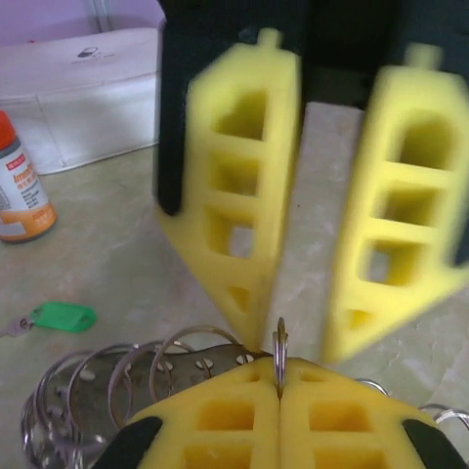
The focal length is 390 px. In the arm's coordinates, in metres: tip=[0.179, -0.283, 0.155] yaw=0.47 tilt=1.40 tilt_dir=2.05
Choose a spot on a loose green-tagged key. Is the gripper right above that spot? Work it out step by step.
Loose green-tagged key: pixel (62, 315)
Going straight down, the gripper lands at: (280, 354)
Error right in the picture ≈ -0.168 m
Error up in the picture ≈ 0.124 m
Picture right, in the arm's axes = (cos(yaw), sin(yaw)) = (cos(0.47), sin(0.47)) = (0.892, 0.453)
Picture up, in the arm's axes = (-sin(yaw), cos(yaw)) = (-0.453, 0.892)
Move = error right × picture right + error up × picture up = -0.168 × (0.892, 0.453) + 0.124 × (-0.453, 0.892) = (-0.206, 0.035) m
Target = tip + move = (0.179, -0.283) + (-0.206, 0.035) = (-0.027, -0.248) m
Length of the move = √((-0.206)² + 0.035²) = 0.209 m
Lined up (within 0.02 m)? 0.209 ≥ 0.02, so no
